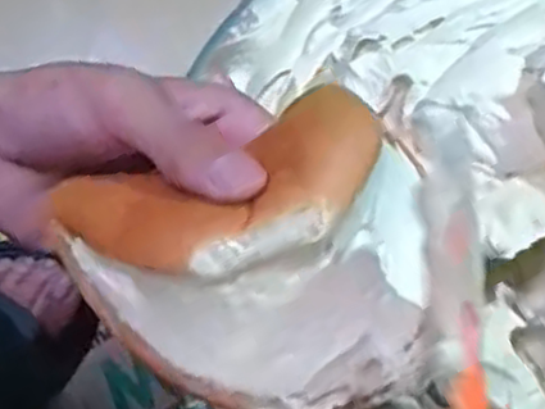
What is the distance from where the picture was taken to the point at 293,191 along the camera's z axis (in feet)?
0.789

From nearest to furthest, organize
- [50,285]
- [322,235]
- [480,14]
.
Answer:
[322,235] → [480,14] → [50,285]

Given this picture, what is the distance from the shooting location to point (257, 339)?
244mm

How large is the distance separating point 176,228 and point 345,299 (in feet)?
0.170

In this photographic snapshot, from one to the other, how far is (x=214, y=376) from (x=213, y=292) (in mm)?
26

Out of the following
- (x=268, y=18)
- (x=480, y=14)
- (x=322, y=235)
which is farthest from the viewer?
(x=268, y=18)

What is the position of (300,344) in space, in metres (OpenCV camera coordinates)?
(0.008, 0.039, 0.245)

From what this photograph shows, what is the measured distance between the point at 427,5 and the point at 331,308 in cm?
24.9

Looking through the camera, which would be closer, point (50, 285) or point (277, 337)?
point (277, 337)

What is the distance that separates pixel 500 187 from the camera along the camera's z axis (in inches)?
15.31

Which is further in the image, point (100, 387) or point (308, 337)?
point (100, 387)

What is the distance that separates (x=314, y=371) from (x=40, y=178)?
4.70 inches

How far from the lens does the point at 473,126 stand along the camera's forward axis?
1.271 feet

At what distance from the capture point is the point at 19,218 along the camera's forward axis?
30.4 cm

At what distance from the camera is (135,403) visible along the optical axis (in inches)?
24.08

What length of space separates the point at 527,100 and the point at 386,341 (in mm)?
189

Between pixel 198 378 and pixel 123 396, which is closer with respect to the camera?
pixel 198 378

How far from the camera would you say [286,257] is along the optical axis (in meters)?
0.238

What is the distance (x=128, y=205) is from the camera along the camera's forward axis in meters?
0.262

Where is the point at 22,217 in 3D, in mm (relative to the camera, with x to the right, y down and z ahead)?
(-88, 4, 303)

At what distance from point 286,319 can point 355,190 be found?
4.1 cm

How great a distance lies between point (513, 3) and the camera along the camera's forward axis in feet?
1.454

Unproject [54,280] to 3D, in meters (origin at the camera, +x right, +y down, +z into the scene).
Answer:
(-0.150, 0.052, 0.595)
